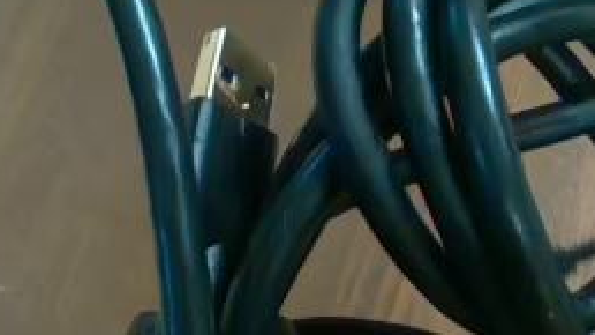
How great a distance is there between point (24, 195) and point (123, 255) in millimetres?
87

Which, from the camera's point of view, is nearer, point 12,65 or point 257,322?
point 257,322

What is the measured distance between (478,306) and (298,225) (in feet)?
0.07

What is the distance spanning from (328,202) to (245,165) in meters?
0.02

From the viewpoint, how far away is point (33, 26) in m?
0.51

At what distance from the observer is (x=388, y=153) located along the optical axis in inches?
3.49

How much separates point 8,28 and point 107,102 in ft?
0.40

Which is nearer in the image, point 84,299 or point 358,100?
point 358,100

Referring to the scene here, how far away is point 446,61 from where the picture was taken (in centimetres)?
8.6

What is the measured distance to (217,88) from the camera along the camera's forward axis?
0.351 ft

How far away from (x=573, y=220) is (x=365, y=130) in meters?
0.29

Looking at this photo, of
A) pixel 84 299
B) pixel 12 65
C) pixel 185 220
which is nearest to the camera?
pixel 185 220

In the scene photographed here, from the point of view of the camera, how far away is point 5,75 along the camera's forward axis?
1.638ft

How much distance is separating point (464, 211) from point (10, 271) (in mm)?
396

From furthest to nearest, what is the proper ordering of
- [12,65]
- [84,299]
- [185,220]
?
1. [12,65]
2. [84,299]
3. [185,220]

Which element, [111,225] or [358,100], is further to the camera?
[111,225]

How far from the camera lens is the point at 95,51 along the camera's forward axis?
48.4 cm

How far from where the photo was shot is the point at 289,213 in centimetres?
9.1

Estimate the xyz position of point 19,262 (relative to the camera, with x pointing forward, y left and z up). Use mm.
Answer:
(432, 163, -55)

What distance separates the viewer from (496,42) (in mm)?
95

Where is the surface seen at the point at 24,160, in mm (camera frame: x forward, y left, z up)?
(464, 174, 4)

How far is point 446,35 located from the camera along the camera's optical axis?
0.282 feet

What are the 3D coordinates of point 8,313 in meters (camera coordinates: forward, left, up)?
(0.421, 0.164, -0.082)
